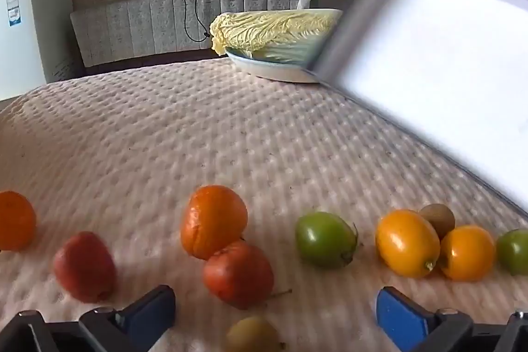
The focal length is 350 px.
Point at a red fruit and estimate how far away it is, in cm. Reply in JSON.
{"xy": [237, 274], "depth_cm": 14.7}
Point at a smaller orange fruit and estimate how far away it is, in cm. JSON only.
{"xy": [468, 247], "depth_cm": 15.8}
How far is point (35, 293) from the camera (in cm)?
15.7
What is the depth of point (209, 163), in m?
0.260
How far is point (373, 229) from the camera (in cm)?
20.5
